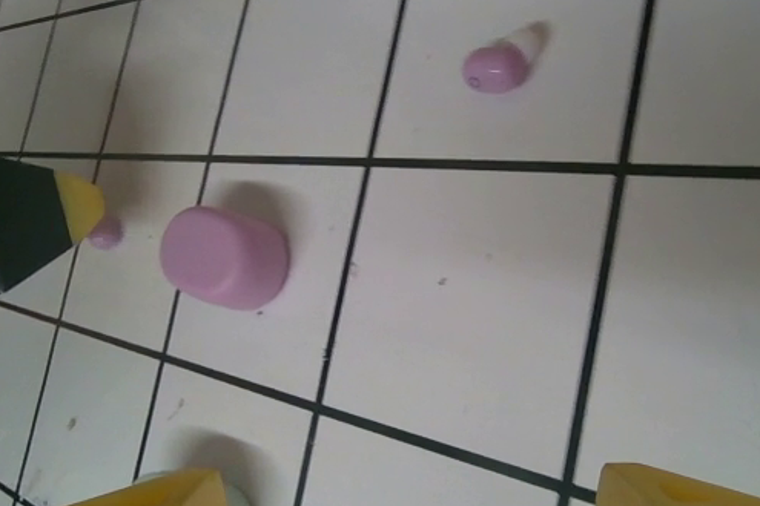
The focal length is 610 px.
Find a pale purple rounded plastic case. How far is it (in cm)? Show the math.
Location: (224, 259)
Edge pixels: (161, 240), (285, 276)
Apparent size = sqrt((285 - 161)**2 + (276 - 240)**2) = 129 px
Physical size ~ 5.6 cm
Distance = focal length * physical size / apparent size = 610 * 5.6 / 129 = 26.5 cm
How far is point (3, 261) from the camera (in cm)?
25.2
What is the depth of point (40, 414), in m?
0.341
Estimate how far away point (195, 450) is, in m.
0.269
